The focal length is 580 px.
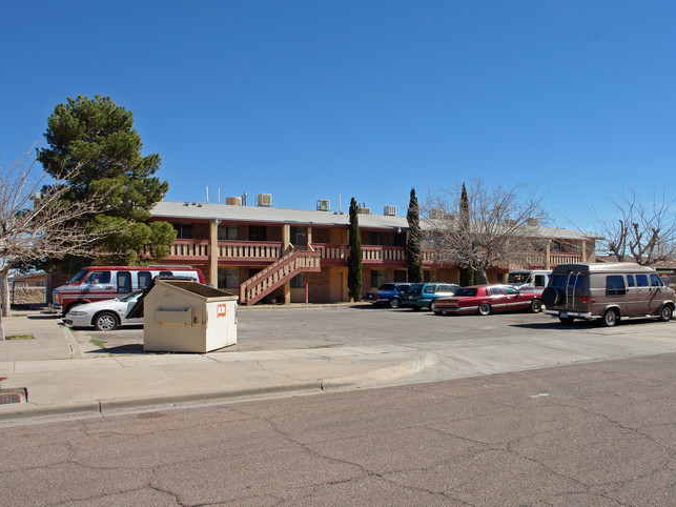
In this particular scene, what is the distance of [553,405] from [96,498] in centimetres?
601

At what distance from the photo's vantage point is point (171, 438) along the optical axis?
6.47 m

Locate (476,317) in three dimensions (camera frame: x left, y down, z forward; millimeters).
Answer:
(-5944, 2725, 24749)

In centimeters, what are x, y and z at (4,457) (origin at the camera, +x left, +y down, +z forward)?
(331, 202, 576)

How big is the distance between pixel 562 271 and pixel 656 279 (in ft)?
12.8

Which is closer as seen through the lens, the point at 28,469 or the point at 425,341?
the point at 28,469

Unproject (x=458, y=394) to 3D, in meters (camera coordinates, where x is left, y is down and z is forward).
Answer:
(-1.87, 2.19, 8.94)

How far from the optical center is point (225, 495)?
4.68m

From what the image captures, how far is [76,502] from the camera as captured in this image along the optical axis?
4.56 m

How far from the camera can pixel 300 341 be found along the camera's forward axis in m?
15.7

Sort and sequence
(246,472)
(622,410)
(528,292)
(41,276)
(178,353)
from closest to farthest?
(246,472) < (622,410) < (178,353) < (528,292) < (41,276)

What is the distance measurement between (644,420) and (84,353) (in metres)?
10.6

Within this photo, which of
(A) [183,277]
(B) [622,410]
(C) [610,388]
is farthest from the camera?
(A) [183,277]

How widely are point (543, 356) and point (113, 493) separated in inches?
433

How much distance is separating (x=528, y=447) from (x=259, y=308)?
25651 mm

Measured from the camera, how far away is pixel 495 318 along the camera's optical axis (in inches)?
952

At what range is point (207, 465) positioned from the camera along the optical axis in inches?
215

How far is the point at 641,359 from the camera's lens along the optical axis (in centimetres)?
1290

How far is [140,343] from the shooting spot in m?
14.4

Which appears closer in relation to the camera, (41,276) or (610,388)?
(610,388)

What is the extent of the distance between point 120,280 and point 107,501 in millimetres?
18287

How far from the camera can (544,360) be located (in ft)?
42.5

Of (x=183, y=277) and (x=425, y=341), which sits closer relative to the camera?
(x=425, y=341)
